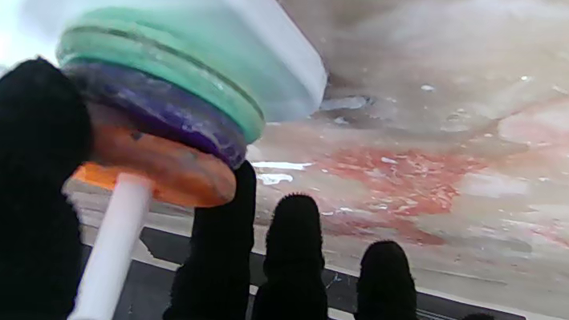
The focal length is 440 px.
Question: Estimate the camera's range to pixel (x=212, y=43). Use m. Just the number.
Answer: 0.107

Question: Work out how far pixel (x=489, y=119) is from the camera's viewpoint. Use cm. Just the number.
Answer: 13.7

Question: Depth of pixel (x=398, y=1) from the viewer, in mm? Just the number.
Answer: 98

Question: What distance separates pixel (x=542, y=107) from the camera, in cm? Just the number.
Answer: 12.4

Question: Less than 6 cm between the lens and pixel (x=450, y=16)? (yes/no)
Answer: No

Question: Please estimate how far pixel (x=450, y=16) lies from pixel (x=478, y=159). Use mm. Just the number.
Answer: 79

